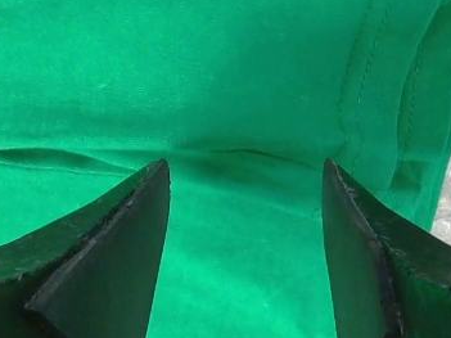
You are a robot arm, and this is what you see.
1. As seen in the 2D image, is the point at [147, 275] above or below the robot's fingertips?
below
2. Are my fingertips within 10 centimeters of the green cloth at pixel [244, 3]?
yep
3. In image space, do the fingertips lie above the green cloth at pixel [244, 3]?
nope
